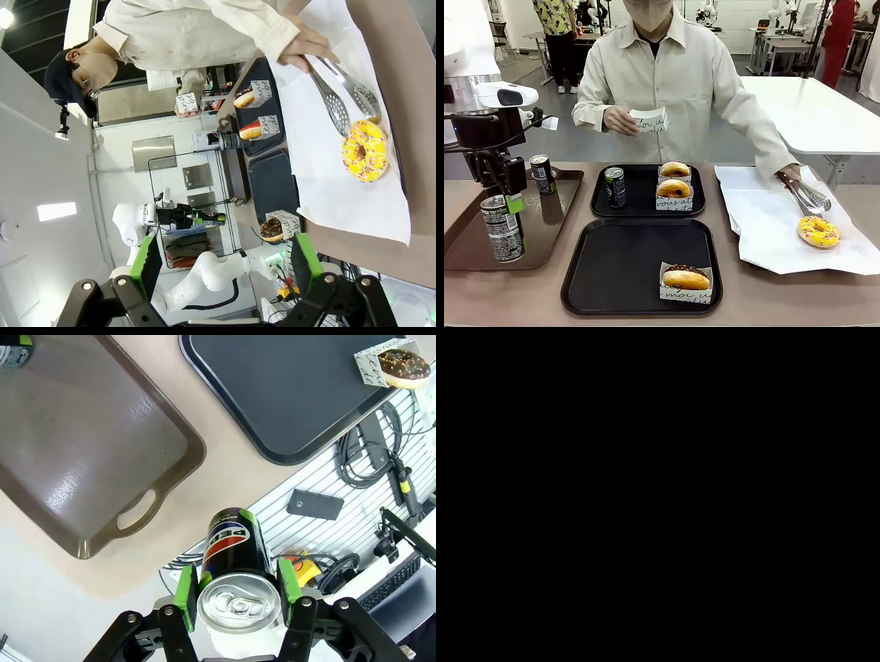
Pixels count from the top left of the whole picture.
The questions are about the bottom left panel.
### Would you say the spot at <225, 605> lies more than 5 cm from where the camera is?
Yes

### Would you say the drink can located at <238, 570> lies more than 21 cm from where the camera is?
No

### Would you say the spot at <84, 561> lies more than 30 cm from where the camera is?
Yes

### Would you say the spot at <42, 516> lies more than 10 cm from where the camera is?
Yes

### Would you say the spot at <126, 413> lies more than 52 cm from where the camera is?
No

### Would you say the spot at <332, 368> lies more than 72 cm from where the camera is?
No

